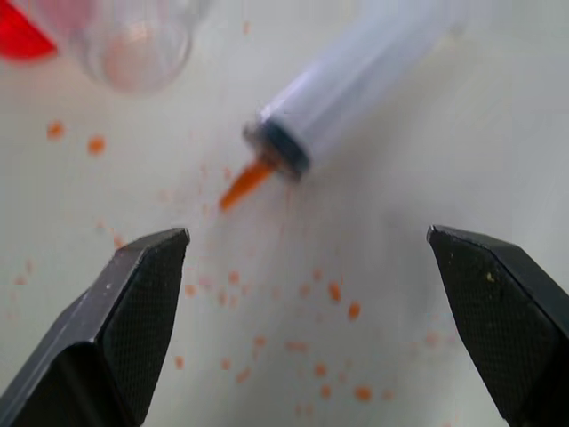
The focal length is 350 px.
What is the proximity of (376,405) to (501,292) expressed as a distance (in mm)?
80

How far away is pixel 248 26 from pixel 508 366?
0.200 m

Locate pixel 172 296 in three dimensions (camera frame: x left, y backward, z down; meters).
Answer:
(0.027, -0.087, 0.021)

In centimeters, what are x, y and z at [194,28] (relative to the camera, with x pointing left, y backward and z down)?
(5.1, -20.8, -11.0)

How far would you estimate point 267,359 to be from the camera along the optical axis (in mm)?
142

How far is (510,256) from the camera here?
0.237ft

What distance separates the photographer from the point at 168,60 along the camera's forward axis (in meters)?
0.204

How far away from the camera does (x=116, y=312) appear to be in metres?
0.061

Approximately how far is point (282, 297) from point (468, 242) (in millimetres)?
84

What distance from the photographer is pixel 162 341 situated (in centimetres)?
7.7

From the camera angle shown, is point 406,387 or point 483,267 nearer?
point 483,267

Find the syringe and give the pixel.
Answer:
(355, 90)

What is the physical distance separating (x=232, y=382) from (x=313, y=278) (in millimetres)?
53

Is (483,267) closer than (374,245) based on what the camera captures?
Yes

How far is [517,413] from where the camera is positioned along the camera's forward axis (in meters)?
0.066

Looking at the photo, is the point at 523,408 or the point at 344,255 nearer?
the point at 523,408

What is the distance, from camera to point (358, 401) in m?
0.130

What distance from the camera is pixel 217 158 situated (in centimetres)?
16.9
